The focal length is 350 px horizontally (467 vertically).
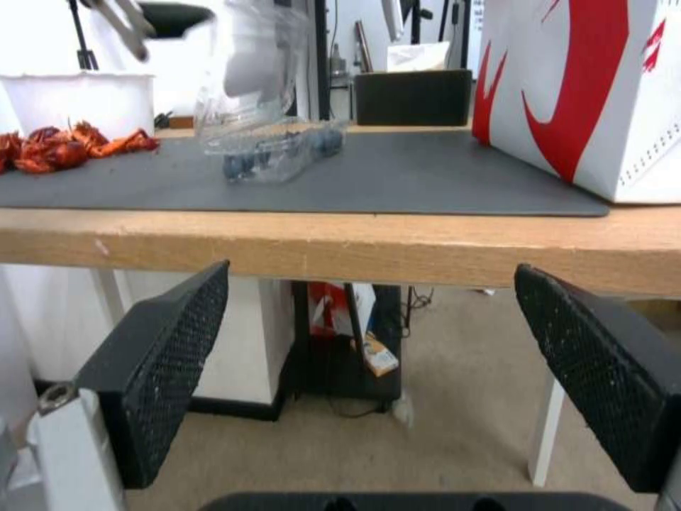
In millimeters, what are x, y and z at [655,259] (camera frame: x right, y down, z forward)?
(184, 1, 202)

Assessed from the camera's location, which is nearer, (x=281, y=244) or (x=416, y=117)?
(x=281, y=244)

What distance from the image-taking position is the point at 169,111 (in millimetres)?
926

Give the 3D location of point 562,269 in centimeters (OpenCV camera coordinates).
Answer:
(13.5, 0.6, 21.0)

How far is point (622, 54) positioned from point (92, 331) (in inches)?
62.80

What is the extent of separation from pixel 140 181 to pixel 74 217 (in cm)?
9.7

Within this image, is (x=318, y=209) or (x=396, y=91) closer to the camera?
(x=318, y=209)

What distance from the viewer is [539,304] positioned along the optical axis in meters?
0.109

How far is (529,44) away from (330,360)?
113.2 centimetres

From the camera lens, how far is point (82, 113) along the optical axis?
55.0 cm

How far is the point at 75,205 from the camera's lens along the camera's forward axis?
0.311 m

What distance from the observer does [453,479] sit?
103.2cm

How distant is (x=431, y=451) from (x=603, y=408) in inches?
44.83

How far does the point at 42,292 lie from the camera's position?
1.291 m

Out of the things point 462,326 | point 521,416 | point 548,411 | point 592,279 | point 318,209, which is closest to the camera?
point 592,279

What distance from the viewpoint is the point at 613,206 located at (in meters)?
0.260

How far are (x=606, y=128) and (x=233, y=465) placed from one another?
1.149m

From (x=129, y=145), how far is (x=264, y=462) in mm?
836

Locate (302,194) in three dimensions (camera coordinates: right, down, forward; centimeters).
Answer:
(-3.6, -4.2, 31.2)

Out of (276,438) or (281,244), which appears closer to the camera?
(281,244)

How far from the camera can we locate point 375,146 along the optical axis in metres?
0.501

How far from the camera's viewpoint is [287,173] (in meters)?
0.361

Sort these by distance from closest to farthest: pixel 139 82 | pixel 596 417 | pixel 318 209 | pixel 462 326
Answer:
pixel 596 417, pixel 318 209, pixel 139 82, pixel 462 326
